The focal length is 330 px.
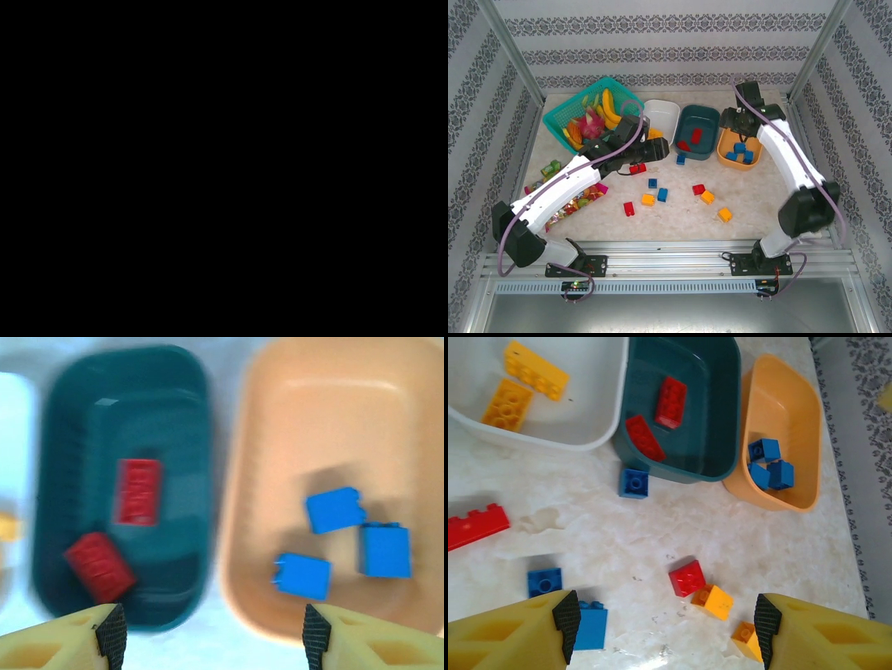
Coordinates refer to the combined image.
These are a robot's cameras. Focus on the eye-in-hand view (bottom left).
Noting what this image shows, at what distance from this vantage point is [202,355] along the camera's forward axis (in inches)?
13.64

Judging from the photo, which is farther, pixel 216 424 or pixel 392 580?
pixel 216 424

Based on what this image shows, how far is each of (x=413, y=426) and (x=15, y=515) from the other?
42.0 centimetres

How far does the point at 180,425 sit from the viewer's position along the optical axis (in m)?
0.34

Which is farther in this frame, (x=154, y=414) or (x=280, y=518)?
(x=154, y=414)

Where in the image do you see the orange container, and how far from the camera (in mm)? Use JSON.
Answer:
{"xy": [345, 402], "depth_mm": 307}

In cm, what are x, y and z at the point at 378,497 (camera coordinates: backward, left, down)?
(-29.3, -14.0, -0.5)

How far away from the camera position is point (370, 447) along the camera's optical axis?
29.9cm

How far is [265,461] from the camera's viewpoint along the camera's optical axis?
31.5cm

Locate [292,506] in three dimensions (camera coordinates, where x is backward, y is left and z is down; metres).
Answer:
(-0.306, -0.065, 0.003)

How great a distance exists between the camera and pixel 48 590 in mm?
286

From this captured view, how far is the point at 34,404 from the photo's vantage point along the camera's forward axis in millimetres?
316

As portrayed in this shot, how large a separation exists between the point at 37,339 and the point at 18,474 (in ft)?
0.56

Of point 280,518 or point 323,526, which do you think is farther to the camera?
point 280,518

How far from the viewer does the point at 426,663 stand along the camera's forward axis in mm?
64

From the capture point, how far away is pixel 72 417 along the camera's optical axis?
33.0cm

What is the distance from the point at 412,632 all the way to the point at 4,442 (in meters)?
0.44

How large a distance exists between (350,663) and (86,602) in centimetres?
29.0
